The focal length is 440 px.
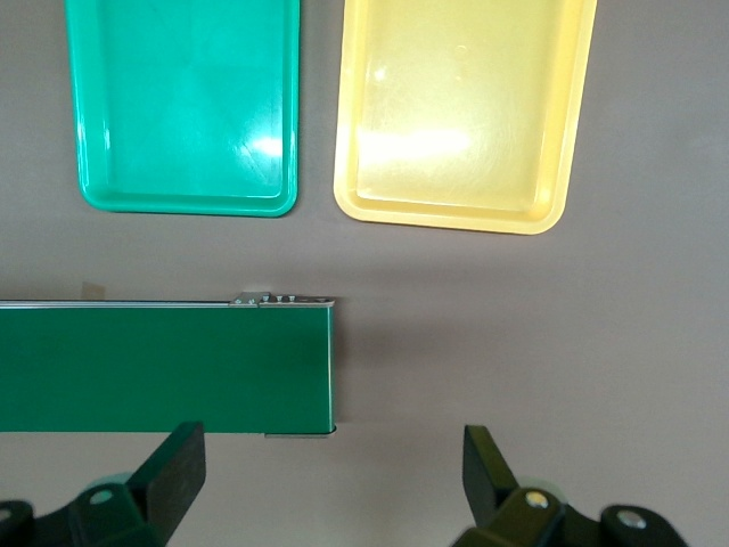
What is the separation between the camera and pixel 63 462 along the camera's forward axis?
590 mm

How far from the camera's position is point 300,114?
51.2cm

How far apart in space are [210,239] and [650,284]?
0.547m

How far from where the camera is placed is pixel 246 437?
581 mm

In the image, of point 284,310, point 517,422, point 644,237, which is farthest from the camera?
point 517,422

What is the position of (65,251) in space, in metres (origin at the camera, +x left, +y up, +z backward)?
(0.375, 0.030, -0.542)

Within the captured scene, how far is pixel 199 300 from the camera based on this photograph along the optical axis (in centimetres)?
55.2

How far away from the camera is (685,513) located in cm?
59.5

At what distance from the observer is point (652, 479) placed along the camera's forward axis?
0.587m

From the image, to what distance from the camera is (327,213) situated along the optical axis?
53.2 cm

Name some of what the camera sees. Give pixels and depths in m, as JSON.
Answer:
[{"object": "table", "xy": [330, 450], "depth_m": 0.584}]

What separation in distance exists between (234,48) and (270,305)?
29.8 cm

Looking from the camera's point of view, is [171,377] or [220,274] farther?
[220,274]

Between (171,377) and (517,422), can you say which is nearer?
(171,377)

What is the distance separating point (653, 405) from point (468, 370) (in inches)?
9.76

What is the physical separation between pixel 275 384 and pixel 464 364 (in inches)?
9.32

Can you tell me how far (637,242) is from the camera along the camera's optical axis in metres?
0.534

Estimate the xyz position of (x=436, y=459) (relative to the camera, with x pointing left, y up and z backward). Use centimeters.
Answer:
(-9.2, -24.6, -58.5)
